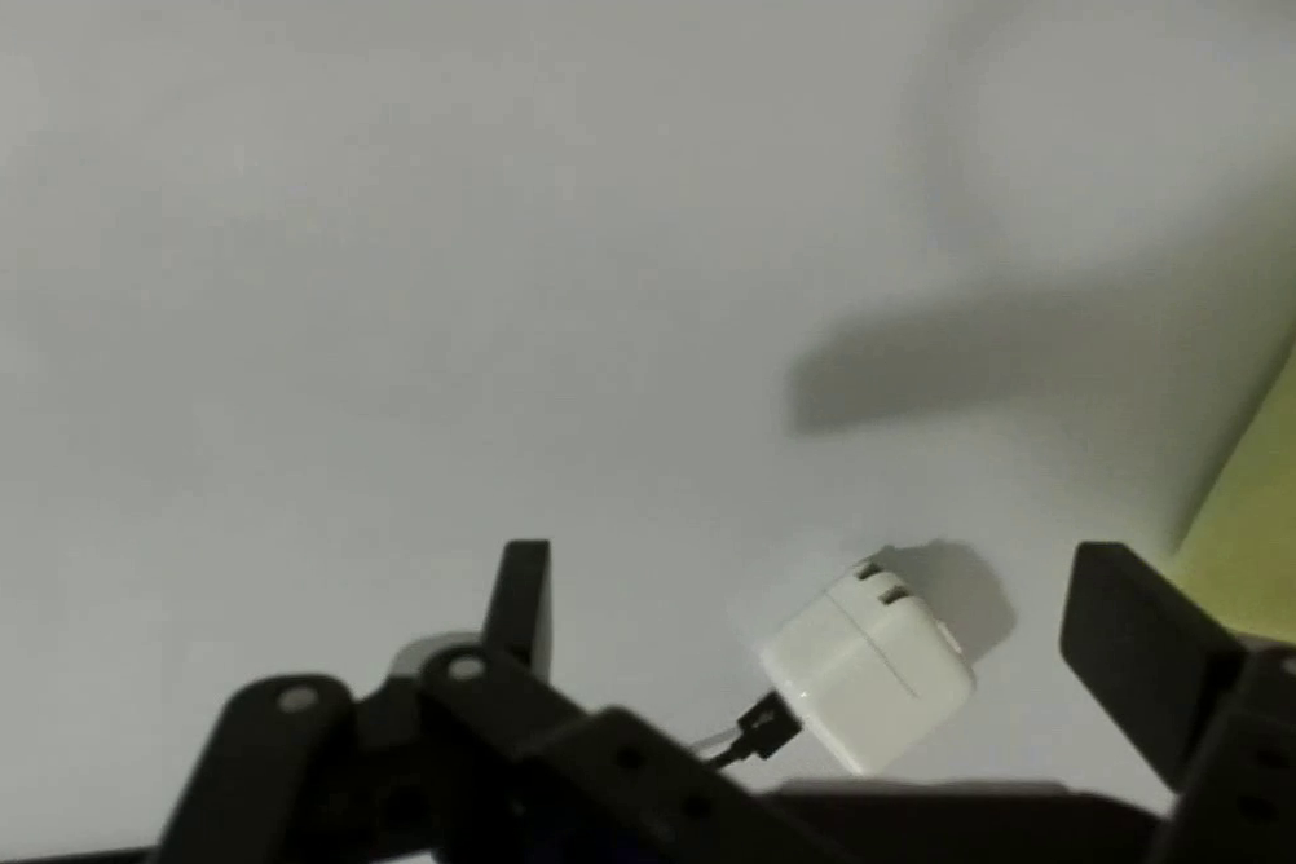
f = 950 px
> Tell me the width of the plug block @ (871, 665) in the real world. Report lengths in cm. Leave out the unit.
5.0
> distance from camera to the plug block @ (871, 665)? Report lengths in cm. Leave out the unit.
27.5
